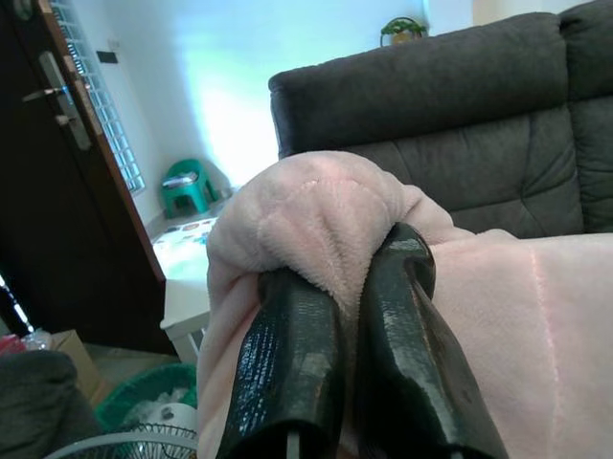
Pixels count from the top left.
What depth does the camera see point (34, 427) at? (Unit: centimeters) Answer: 60.3cm, roughly.
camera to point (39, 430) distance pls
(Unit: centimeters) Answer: About 60.9cm.
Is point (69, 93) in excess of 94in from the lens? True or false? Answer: False
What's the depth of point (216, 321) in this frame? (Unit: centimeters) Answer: It's 11.8cm away.
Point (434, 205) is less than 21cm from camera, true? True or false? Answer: True
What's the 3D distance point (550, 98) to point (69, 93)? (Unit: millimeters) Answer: Somewhere around 1314mm.
